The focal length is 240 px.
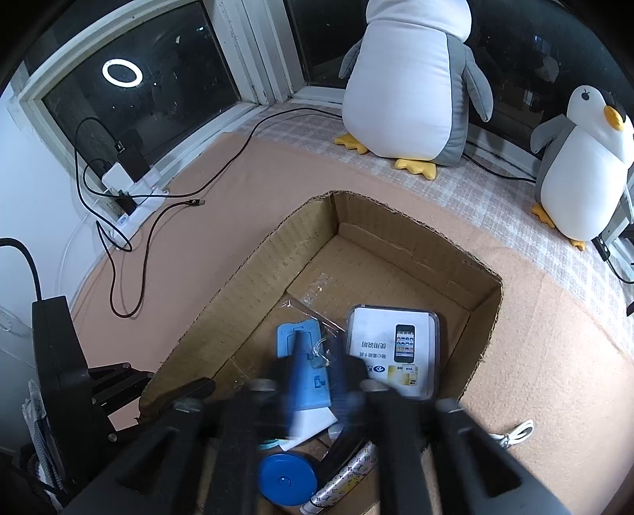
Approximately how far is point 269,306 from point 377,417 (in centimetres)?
17.0

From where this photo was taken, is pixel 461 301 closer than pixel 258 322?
Yes

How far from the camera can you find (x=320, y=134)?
0.360m

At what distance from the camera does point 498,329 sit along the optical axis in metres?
0.178

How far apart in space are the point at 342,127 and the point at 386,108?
5.77 inches

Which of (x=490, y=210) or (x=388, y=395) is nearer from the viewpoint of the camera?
(x=388, y=395)

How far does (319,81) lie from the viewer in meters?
0.419

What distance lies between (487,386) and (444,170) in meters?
0.269

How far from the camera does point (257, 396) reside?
0.237 ft

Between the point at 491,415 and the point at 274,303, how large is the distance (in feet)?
0.745

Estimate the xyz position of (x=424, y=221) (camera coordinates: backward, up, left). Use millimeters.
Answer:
(-245, 58, -115)

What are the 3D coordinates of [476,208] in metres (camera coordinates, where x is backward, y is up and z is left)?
(-0.244, 0.081, -0.192)

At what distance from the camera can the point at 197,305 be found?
247 mm

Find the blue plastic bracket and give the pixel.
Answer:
(302, 369)

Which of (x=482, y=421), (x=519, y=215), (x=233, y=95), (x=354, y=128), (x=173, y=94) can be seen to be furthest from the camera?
(x=233, y=95)

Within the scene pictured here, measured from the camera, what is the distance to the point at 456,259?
0.161 m

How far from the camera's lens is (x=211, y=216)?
12.13 inches

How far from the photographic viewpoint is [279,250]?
0.201 m
